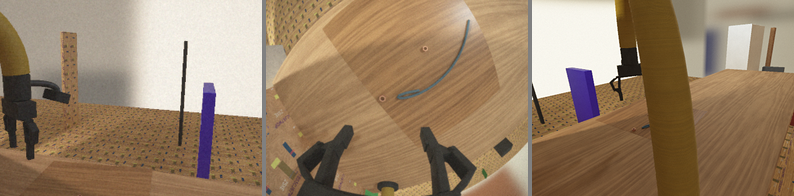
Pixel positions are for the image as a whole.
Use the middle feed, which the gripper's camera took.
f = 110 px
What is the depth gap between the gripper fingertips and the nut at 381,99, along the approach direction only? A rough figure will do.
Roughly 5 in.
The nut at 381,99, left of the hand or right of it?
The answer is left.
